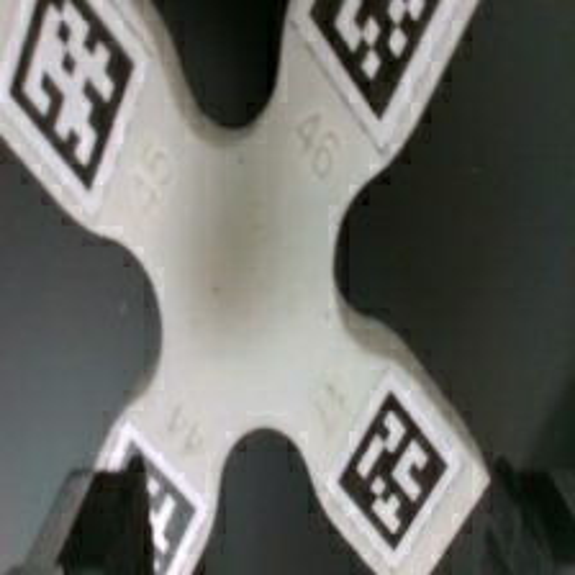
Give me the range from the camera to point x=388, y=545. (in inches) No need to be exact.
4 in
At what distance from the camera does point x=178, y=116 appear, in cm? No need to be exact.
9 cm
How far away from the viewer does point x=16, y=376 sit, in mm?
144 mm
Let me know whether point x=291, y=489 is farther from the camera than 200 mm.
no
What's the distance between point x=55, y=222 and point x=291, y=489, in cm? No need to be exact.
10 cm
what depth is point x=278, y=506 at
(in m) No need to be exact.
0.15 m
